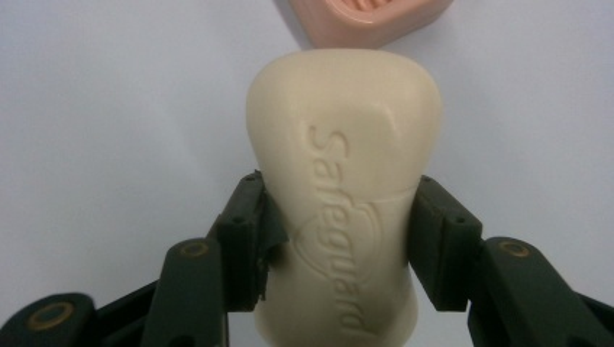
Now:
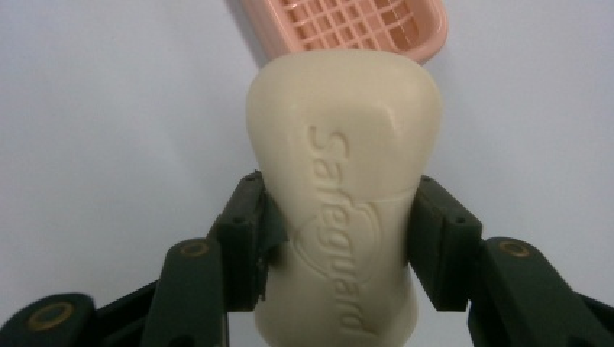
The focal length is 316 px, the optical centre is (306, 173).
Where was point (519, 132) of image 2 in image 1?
[559, 80]
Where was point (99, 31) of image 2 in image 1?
out of view
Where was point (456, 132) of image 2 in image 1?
[491, 79]
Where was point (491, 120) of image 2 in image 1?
[528, 67]
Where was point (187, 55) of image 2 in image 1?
out of view
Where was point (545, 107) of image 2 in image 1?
[589, 53]
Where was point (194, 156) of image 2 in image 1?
[214, 103]
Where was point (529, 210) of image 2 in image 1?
[568, 164]
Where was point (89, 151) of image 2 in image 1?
[105, 96]
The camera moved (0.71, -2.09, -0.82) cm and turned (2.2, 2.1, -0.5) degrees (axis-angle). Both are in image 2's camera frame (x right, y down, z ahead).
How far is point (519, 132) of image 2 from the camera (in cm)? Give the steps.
In image 1: (559, 80)
Lens distortion: small
Corrected for the turn = (559, 80) rotated by (-2.2, -2.1, 0.5) degrees = (539, 97)
Disparity in y = 97 - 132 = -35 px
Pixels from centre = 97 - 173 = -76 px
Depth = (focal length * move down - pixels from centre * move ahead) / disparity = (316 * (-2.09) - (-76) * (-0.82)) / (-35) = (-660.44 - 62.32) / (-35) = -722.76 / (-35) = 20.7 cm
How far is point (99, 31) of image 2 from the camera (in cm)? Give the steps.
In image 1: out of view, so can't triangulate
Estimated depth: about 15.8 cm
